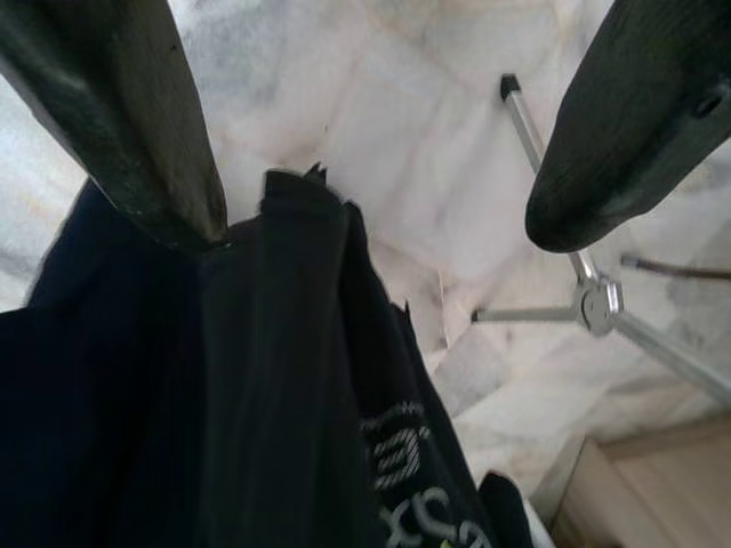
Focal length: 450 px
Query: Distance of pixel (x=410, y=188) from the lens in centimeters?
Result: 78.3
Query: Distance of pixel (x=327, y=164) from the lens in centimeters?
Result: 72.6
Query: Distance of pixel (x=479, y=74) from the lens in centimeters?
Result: 71.1
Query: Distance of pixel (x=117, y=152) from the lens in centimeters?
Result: 6.3
